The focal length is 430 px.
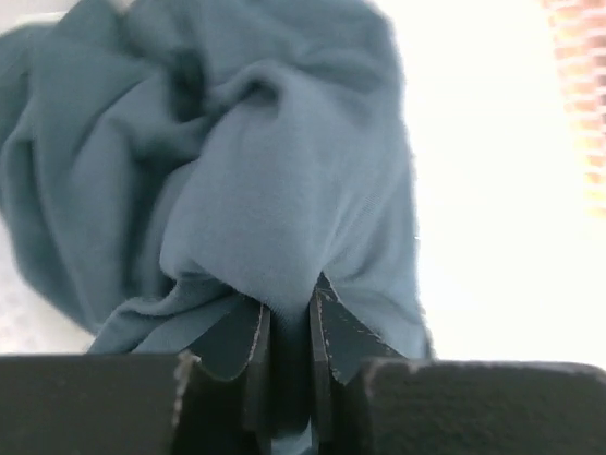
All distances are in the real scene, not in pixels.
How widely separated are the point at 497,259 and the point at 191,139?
10.14 inches

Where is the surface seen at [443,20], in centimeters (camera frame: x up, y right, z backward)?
(14.6, 9.9, -30.1)

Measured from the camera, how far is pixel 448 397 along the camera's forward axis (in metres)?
0.032

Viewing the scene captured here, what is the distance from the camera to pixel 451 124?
12.05 inches

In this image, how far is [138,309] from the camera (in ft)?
0.431

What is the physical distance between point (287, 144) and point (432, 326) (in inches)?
8.53

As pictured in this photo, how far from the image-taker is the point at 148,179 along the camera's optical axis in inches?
7.40

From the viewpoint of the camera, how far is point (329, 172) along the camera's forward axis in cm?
14.3

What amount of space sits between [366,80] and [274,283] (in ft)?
0.307

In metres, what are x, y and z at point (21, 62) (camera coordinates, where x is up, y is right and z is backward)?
(0.074, -0.127, -0.190)

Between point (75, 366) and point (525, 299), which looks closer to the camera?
point (75, 366)

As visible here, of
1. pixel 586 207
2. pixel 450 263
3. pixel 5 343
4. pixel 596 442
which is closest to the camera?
pixel 596 442

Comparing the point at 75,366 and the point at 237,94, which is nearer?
the point at 75,366

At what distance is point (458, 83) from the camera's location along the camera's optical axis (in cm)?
30.8

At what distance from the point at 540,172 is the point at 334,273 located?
27.9 centimetres

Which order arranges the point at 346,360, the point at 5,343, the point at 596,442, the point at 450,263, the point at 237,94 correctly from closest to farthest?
the point at 596,442
the point at 346,360
the point at 237,94
the point at 5,343
the point at 450,263

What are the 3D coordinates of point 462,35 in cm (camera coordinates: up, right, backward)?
(13.9, 11.6, -30.9)

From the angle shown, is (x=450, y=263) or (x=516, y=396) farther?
(x=450, y=263)

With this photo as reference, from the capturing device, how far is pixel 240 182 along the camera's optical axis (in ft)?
0.437

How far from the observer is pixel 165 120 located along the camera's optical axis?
0.599 feet

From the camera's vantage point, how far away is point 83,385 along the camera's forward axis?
0.105 ft

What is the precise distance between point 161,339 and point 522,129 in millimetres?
327

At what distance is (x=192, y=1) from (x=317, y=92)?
0.229 ft
